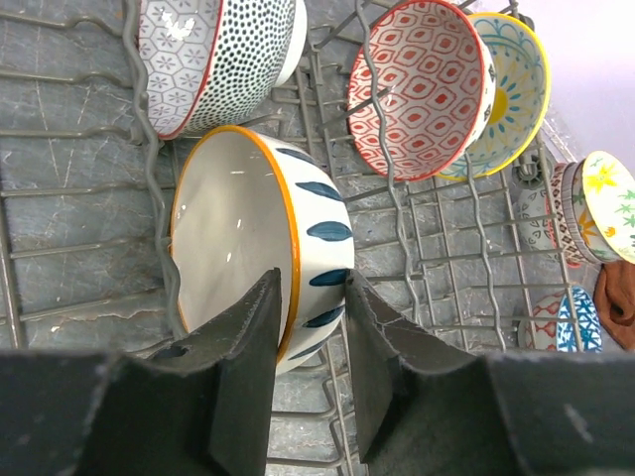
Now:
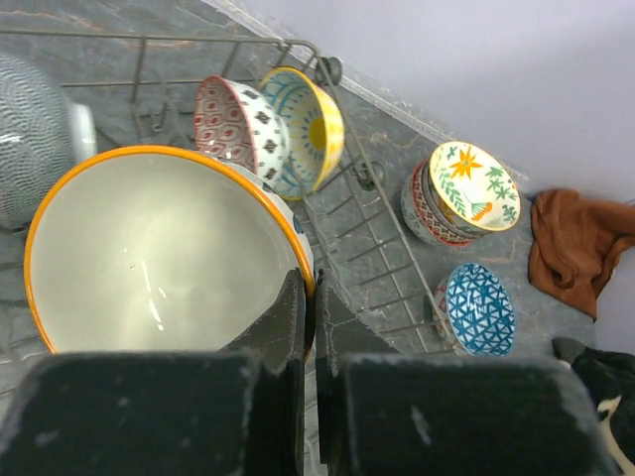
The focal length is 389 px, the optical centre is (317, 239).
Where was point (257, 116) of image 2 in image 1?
[489, 69]
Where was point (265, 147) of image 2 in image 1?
[485, 112]
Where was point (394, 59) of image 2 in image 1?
[557, 37]
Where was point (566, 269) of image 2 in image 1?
[630, 306]
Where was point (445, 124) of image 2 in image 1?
[566, 125]
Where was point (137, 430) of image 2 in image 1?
on the gripper
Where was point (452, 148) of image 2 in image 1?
[598, 158]
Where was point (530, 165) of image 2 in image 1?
hidden
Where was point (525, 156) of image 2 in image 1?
hidden
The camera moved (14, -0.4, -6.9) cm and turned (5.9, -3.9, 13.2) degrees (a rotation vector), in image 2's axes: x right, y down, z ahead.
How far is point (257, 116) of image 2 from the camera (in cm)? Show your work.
In image 1: (489, 69)
Lens distortion: small
Corrected for the turn = (489, 69) rotated by (-5.9, 3.9, -13.2) degrees = (474, 74)
Disparity in x = 474 - 257 = 217 px
Pixels from centre = 474 - 317 = 157 px
Depth = (focal length * move right - pixels from centre * move ahead) / disparity = (389 * 14 - 157 * (-6.9)) / 217 = (5446 - (-1083.3)) / 217 = 6529.3 / 217 = 30.1 cm
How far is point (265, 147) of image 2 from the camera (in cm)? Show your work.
In image 1: (485, 112)
Lens distortion: small
Corrected for the turn = (485, 112) rotated by (-5.9, 3.9, -13.2) degrees = (482, 114)
Disparity in x = 482 - 265 = 217 px
Pixels from centre = 482 - 317 = 165 px
Depth = (focal length * move right - pixels from centre * move ahead) / disparity = (389 * 14 - 165 * (-6.9)) / 217 = (5446 - (-1138.5)) / 217 = 6584.5 / 217 = 30.3 cm
